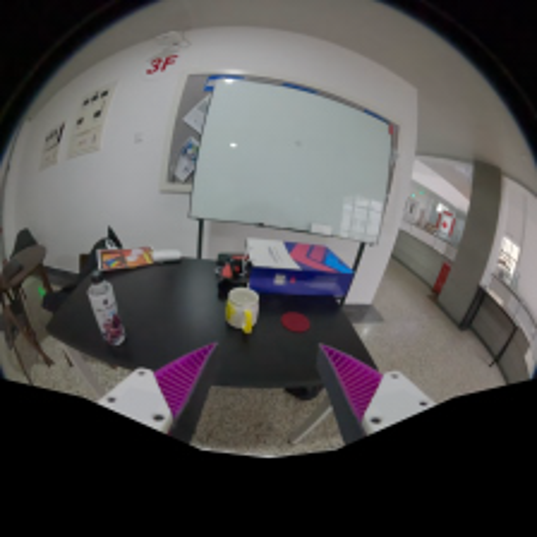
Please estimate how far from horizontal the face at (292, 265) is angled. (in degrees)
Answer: 4 degrees
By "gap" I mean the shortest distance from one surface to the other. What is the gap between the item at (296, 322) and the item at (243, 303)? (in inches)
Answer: 3.7 inches
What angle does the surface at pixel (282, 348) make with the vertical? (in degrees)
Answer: 90 degrees
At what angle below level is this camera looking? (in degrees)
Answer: 24 degrees
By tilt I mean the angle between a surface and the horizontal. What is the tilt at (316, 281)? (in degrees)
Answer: 89 degrees
